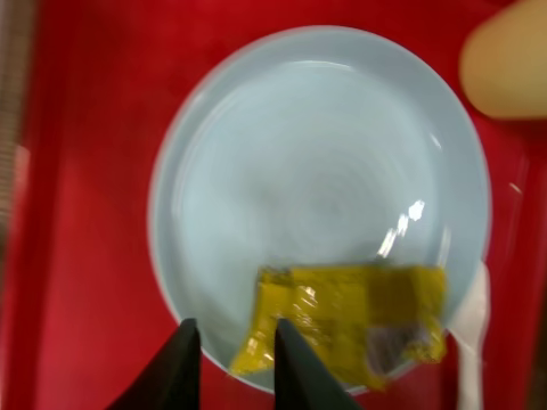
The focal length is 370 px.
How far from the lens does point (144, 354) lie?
0.180 metres

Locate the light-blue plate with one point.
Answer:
[308, 148]

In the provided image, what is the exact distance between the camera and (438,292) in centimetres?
20.5

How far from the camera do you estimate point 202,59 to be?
182 millimetres

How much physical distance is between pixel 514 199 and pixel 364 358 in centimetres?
14.9

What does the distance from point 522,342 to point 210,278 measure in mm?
203

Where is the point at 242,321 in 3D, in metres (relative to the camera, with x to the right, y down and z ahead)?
(-0.017, 0.061, 0.193)

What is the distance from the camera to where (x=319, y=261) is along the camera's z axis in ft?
0.677

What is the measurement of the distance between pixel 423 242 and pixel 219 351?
133 mm

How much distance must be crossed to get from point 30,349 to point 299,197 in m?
0.150

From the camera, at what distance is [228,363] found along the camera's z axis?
0.176 meters

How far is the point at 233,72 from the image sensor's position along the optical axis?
0.169 metres

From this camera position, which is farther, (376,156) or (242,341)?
(376,156)

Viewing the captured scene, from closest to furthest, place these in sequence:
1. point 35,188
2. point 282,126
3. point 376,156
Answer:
point 35,188 < point 282,126 < point 376,156

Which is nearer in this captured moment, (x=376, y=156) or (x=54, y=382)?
(x=54, y=382)

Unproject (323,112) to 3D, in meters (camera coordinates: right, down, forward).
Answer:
(0.026, -0.049, 0.200)

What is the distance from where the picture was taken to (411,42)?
22.0 cm

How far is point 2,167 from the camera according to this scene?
0.514ft
